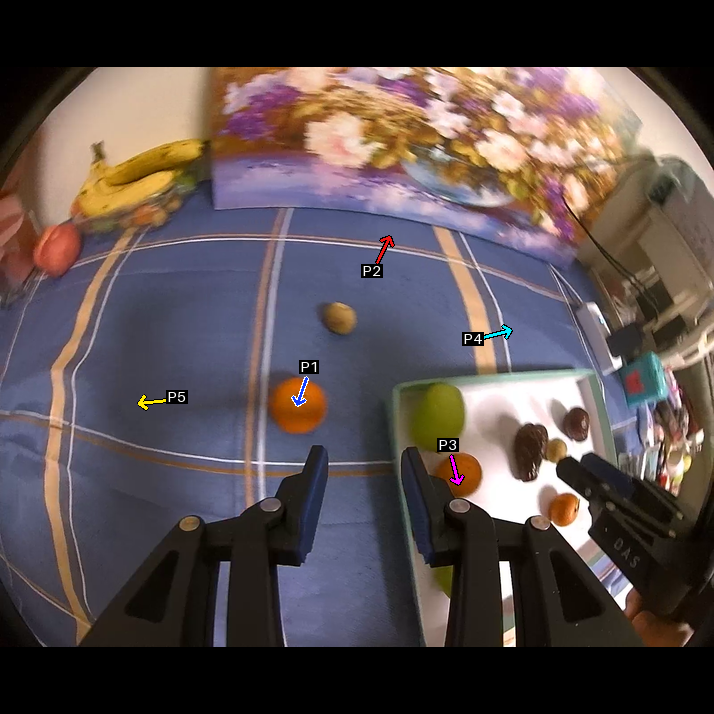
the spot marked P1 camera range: 173 mm
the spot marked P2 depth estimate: 289 mm
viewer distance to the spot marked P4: 272 mm
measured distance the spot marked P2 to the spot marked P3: 268 mm
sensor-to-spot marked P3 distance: 175 mm
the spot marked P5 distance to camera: 169 mm
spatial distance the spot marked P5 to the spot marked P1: 139 mm
